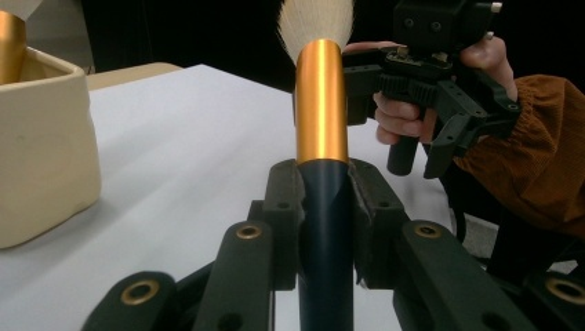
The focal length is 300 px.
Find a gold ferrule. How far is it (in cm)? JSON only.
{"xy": [319, 93], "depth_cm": 8.9}
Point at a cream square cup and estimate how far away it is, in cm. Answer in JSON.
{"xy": [50, 160], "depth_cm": 18.8}
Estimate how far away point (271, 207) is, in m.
0.070
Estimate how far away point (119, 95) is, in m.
0.420
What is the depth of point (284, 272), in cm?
7.1
